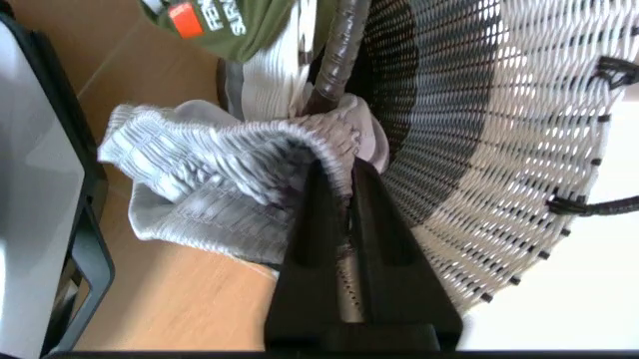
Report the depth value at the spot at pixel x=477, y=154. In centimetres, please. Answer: 44.7 cm
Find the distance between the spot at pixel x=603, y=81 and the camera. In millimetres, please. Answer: 309 mm
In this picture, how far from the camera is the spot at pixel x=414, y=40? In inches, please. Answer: 21.4 in
